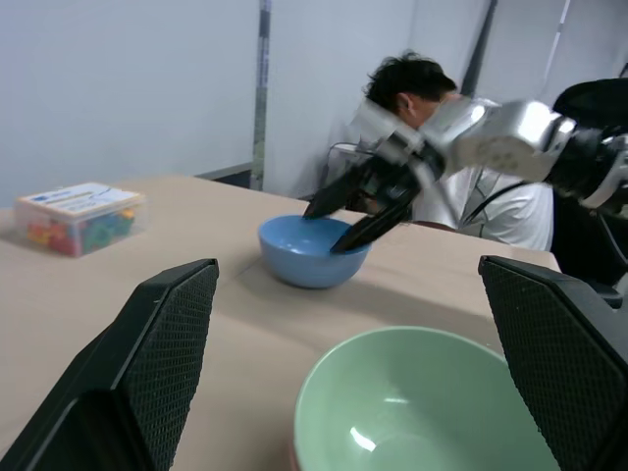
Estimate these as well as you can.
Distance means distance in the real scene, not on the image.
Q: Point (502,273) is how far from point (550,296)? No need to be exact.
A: Best guess: 2 cm.
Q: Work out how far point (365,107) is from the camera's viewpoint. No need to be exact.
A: Its depth is about 34 cm.
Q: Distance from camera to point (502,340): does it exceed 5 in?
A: No
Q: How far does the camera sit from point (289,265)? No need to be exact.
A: I'd estimate 41 cm.
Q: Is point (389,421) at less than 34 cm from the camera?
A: Yes
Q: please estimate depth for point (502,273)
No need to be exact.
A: Somewhere near 9 cm.
